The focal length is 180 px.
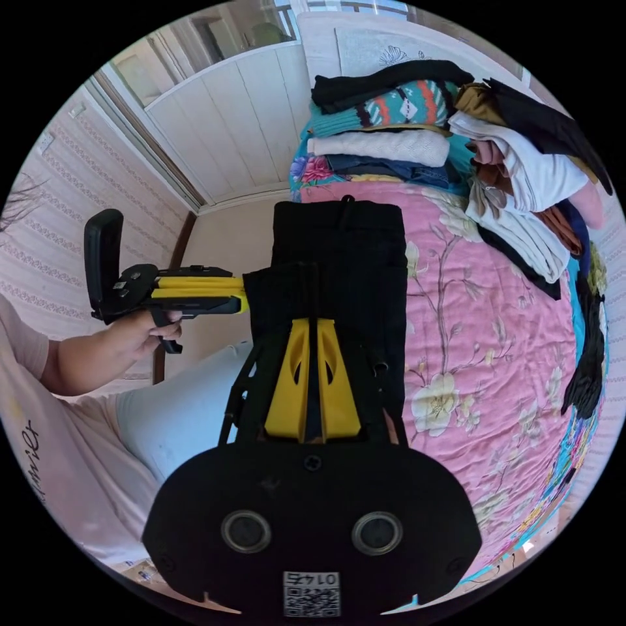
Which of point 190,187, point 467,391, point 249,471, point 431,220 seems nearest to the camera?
point 249,471

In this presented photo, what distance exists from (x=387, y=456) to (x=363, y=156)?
1.753 feet

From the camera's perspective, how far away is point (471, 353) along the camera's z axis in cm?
25.3

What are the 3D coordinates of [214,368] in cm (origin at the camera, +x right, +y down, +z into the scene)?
(-19.8, 9.9, 32.3)

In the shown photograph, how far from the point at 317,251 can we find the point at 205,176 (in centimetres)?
123.2

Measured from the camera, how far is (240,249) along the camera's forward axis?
3.446 feet

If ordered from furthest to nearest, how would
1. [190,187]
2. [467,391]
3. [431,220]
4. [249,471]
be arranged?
[190,187] → [431,220] → [467,391] → [249,471]

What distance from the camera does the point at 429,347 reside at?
0.894 ft

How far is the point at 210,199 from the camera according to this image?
1.10 meters

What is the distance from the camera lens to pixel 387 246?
0.812 ft

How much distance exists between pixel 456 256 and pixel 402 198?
172 mm

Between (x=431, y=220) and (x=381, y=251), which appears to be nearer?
(x=381, y=251)

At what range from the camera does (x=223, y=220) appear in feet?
3.69

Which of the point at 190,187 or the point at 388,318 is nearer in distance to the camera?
the point at 388,318

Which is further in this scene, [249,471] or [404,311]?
[404,311]

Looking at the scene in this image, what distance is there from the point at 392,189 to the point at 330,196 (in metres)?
0.14

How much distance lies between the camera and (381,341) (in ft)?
0.81

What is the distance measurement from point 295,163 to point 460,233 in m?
0.53

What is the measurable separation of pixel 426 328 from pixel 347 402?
276 mm

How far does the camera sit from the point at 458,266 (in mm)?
286

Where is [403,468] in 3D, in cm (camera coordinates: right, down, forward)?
(2.7, 4.5, 4.0)

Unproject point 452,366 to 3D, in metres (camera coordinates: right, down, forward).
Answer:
(0.239, 0.083, 0.256)

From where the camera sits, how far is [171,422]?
10.29 inches
